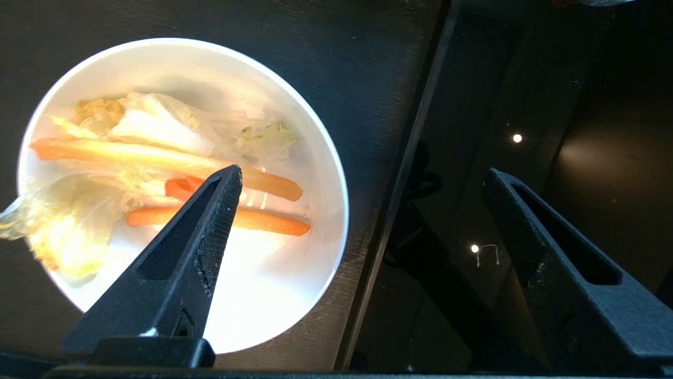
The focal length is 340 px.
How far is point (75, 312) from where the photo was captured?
194 mm

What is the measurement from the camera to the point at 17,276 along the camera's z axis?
7.34 inches

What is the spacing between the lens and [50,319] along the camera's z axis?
194 millimetres

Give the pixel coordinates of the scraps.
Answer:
[157, 173]

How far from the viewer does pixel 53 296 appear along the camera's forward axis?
0.191 meters
